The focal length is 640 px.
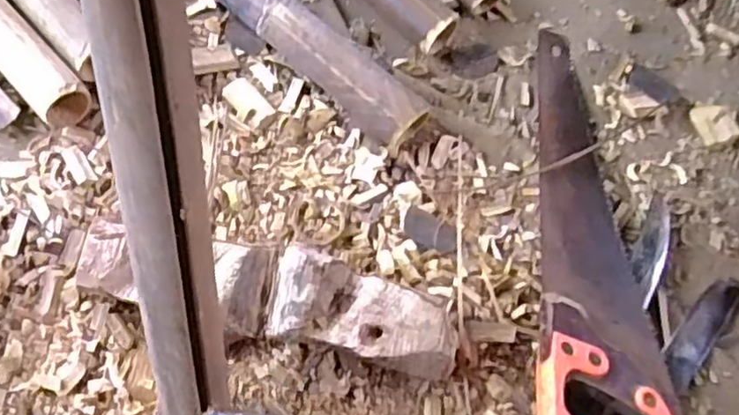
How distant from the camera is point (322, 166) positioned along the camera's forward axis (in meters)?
0.664

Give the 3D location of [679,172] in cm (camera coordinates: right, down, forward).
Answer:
(33.5, -4.1, 77.0)

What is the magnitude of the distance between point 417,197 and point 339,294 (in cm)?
14.2

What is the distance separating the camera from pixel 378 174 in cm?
67.4

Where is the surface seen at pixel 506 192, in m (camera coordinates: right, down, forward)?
(0.140, -0.017, 0.707)

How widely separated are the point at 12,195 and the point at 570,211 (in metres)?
0.549

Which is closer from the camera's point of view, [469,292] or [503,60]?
[469,292]

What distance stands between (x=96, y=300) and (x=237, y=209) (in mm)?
157

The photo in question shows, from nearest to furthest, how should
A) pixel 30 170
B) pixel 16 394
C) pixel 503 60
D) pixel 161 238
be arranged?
pixel 161 238, pixel 16 394, pixel 30 170, pixel 503 60

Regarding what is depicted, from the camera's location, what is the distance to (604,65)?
0.803m

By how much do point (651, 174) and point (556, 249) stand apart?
181 mm

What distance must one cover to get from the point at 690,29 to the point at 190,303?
28.93 inches

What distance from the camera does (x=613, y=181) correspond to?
0.752m

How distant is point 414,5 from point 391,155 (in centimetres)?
17.8

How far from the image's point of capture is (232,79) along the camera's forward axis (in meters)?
0.674

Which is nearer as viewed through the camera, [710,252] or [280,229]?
[280,229]

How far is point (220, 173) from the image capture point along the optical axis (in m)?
0.627

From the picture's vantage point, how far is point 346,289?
58.7cm

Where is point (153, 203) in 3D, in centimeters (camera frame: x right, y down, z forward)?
(-13.0, -0.2, 37.3)

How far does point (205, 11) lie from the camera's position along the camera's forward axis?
70.3cm

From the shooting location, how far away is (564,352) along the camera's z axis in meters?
0.588

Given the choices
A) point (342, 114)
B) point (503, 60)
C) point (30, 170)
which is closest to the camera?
point (30, 170)

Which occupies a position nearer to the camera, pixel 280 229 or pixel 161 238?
pixel 161 238
